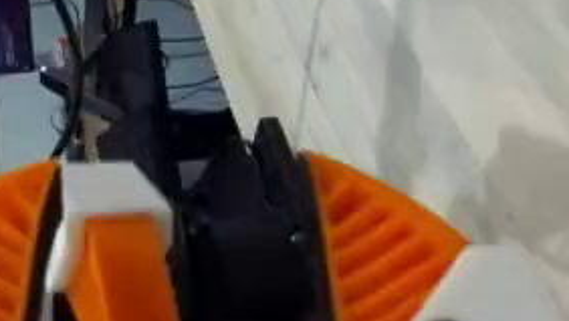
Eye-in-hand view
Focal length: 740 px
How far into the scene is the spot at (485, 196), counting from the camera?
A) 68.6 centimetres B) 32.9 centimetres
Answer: B)
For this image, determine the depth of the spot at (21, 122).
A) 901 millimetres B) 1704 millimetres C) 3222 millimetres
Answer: C)
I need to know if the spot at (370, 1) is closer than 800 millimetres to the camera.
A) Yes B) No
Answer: A)
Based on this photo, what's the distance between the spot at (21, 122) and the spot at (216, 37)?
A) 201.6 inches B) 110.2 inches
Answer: B)
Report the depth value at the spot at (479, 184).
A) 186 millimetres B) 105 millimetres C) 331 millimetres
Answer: C)
